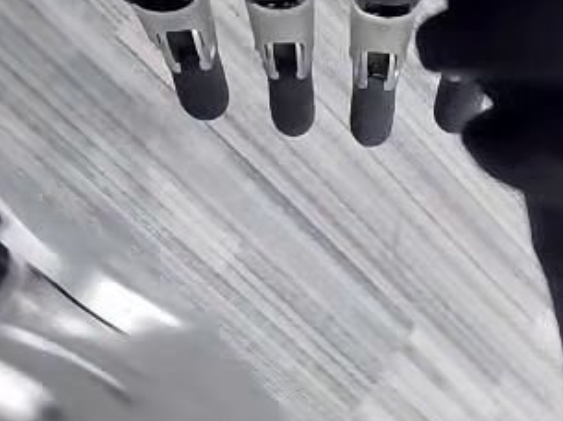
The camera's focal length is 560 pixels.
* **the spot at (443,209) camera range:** 0.631m
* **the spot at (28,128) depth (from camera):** 0.516m
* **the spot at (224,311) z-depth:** 0.562m
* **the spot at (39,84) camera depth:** 0.518m
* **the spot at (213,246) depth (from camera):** 0.559m
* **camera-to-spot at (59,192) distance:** 0.523m
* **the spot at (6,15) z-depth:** 0.511m
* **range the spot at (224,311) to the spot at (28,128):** 0.239m
